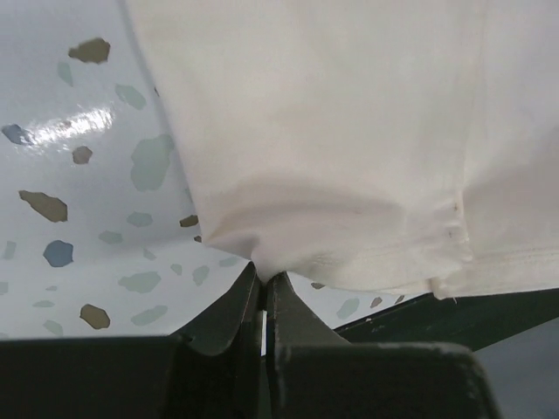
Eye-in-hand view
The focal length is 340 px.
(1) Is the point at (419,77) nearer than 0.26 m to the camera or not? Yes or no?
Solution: Yes.
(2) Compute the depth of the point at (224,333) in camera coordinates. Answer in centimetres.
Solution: It's 7.4 cm away.
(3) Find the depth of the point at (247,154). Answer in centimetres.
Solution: I'd estimate 15.2 cm.
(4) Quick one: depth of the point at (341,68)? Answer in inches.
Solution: Close to 5.6 in.
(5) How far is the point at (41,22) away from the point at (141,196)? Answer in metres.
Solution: 0.070 m or so.
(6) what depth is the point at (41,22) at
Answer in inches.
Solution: 4.3 in, roughly.
